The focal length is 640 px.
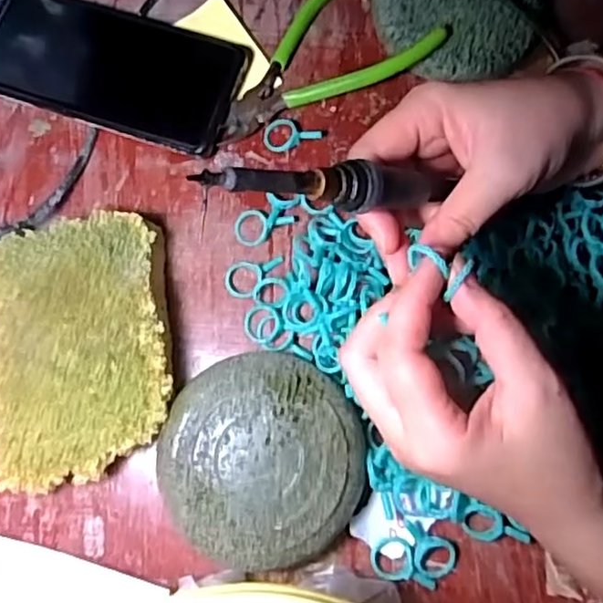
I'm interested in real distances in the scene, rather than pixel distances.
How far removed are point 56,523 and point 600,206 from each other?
352 millimetres

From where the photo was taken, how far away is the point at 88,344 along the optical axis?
333mm

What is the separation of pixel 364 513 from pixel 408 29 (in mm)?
285

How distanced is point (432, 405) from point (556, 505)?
2.66 inches

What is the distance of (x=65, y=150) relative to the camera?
39.6cm

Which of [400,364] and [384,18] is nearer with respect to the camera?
[400,364]

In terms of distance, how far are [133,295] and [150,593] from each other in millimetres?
148

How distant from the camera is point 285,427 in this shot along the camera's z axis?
1.083 feet

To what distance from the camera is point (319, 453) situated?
32.8 cm

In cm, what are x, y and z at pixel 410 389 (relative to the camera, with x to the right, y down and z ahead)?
(4.3, 3.4, 25.5)

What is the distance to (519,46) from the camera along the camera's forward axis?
0.384 metres

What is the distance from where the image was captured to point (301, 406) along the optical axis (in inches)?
13.09

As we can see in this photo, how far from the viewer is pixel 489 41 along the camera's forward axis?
0.379 meters

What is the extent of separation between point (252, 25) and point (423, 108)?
17.7 cm

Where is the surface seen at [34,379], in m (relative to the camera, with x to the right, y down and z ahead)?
(-0.135, 0.039, 0.332)

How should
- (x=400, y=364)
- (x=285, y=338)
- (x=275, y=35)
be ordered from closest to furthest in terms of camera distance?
(x=400, y=364) < (x=285, y=338) < (x=275, y=35)

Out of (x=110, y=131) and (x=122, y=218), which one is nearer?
(x=122, y=218)

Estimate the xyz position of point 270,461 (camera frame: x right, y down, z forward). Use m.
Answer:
(-0.015, 0.078, 0.327)

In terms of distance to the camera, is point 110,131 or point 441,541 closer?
point 441,541

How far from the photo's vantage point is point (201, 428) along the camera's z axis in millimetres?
331

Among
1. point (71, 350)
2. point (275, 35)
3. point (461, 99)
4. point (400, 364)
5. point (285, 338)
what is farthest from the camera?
point (275, 35)

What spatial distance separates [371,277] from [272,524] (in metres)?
0.141

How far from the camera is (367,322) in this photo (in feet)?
0.912
